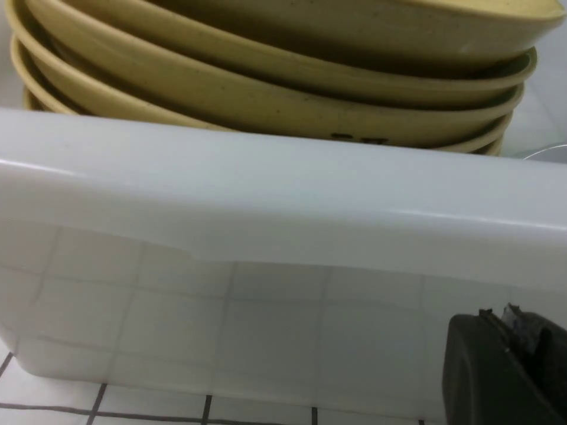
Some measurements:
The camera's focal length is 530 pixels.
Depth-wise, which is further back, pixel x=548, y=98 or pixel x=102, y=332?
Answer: pixel x=548, y=98
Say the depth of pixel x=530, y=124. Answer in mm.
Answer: 462
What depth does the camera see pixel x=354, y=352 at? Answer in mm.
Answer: 177
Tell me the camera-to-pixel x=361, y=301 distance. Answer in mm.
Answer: 152
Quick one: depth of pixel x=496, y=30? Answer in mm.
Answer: 147
